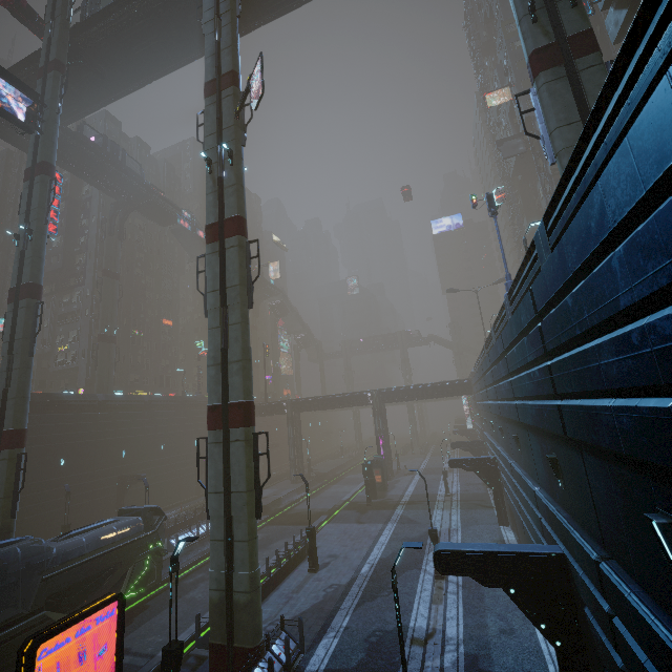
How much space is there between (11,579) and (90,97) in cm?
3917

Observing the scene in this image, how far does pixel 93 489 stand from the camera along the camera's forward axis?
35.2 meters

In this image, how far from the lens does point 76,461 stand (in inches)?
1344

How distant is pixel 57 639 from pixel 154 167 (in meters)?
73.0

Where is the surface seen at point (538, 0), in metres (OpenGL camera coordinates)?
(8.01, 13.30, -13.32)

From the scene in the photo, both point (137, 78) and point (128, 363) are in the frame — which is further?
point (128, 363)

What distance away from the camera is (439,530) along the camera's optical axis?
83.7 ft

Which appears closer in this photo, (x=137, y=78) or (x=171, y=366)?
(x=137, y=78)

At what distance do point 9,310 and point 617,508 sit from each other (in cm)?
3034

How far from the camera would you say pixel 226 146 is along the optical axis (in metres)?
16.9

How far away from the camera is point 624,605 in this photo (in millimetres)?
5805

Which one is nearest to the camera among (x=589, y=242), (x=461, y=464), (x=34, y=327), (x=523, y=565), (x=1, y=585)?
(x=589, y=242)

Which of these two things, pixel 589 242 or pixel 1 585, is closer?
pixel 589 242

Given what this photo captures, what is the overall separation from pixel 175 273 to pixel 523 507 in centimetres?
6856

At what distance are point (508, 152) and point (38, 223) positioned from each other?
49.5 metres

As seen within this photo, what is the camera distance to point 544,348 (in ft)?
26.2

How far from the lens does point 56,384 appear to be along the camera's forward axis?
51281mm

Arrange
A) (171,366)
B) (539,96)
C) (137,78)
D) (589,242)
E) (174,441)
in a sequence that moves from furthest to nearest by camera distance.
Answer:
(171,366), (174,441), (137,78), (539,96), (589,242)

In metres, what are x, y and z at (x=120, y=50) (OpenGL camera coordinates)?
(-18.47, 24.41, -28.77)

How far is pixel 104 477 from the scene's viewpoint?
120 ft

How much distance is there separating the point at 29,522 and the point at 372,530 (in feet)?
98.5

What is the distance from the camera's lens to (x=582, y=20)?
41.3 feet

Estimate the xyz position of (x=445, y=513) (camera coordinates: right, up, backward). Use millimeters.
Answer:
(9501, -15411, -29094)
